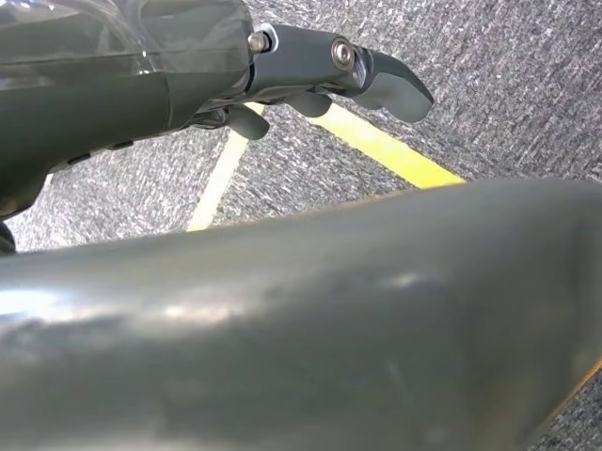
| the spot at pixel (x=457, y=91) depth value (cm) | 56 |
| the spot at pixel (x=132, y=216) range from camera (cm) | 93 |
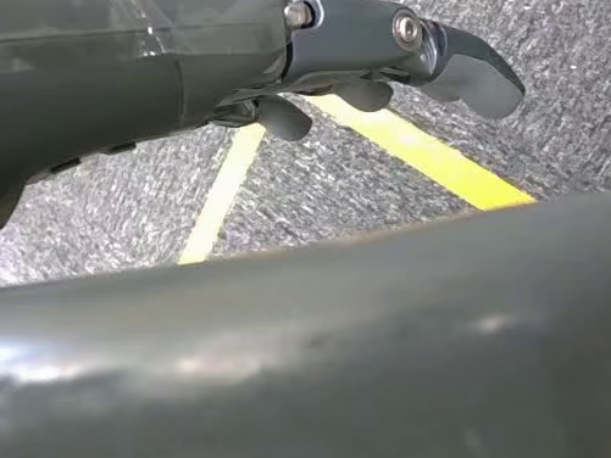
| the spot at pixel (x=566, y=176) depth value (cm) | 55 |
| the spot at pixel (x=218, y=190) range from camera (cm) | 82 |
